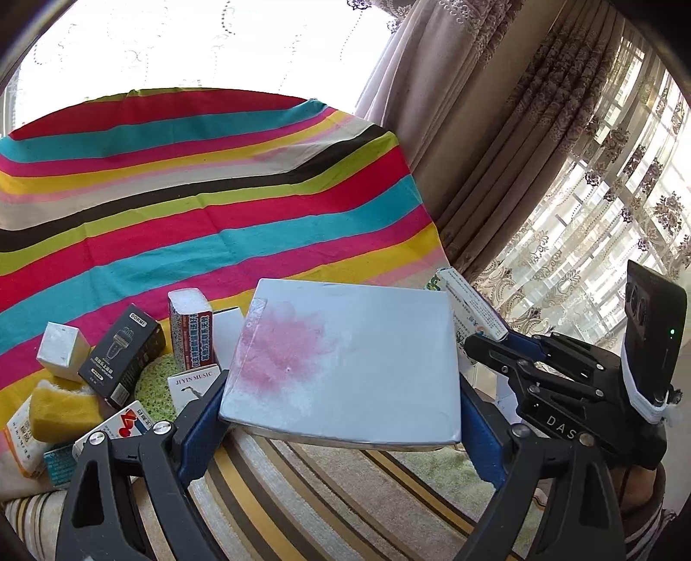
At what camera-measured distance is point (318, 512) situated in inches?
4.45

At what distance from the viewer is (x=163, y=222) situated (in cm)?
30.2

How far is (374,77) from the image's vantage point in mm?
521

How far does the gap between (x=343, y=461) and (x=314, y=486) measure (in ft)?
0.088

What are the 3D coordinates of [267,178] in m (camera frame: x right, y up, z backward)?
(-0.145, 0.238, -0.473)

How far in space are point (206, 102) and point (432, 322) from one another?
2.126ft

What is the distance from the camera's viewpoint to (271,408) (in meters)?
0.085

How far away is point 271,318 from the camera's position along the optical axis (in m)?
0.108

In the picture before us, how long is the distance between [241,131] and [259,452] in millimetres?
642

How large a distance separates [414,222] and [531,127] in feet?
2.417

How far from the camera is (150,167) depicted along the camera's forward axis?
1.221 feet

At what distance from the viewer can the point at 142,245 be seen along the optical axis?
26.4 centimetres

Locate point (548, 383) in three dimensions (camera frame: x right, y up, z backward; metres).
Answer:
(0.117, -0.048, -0.110)

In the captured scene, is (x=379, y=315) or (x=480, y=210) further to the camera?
(x=480, y=210)

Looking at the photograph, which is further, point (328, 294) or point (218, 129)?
point (218, 129)

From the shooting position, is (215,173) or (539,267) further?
(539,267)

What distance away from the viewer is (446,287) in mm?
189

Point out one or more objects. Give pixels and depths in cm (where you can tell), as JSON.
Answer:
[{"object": "white cube box", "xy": [62, 350]}, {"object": "striped cloth", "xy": [215, 194], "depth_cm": 38.3}, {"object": "yellow sponge", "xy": [60, 409]}, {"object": "black box", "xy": [123, 350], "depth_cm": 15.6}, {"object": "red-and-white box", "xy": [189, 327], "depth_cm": 16.6}]
